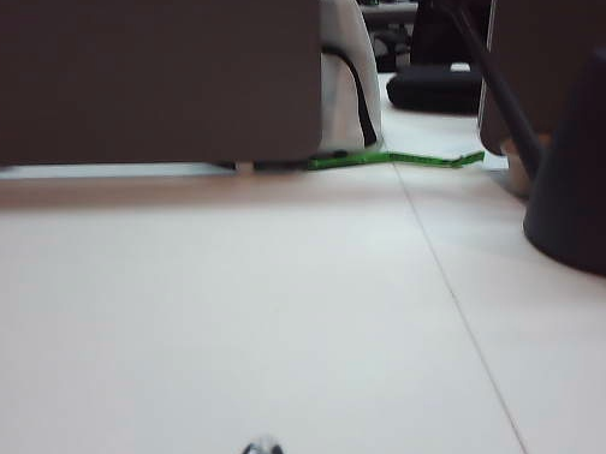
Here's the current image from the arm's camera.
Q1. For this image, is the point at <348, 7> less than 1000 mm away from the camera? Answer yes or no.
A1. yes

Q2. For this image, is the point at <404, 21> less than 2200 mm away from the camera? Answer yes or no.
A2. no

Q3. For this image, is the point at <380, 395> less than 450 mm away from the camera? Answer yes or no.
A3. yes

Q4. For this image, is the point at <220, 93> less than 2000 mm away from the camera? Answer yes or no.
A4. yes

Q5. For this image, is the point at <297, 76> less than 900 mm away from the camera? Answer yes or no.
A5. yes

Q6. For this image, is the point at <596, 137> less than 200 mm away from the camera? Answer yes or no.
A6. no

